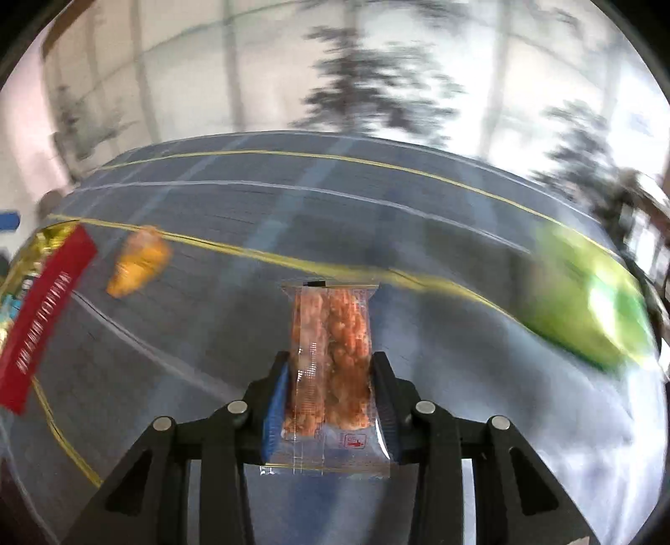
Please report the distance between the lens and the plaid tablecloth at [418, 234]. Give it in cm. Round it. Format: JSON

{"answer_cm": 22}

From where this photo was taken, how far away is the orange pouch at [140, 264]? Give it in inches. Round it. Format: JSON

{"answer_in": 7}

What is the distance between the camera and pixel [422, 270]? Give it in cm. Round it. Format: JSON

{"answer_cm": 19}

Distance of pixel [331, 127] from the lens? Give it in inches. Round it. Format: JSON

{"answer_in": 31}

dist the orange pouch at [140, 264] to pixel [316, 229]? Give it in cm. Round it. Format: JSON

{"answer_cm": 16}

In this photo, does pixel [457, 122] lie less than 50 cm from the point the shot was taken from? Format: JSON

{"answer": false}

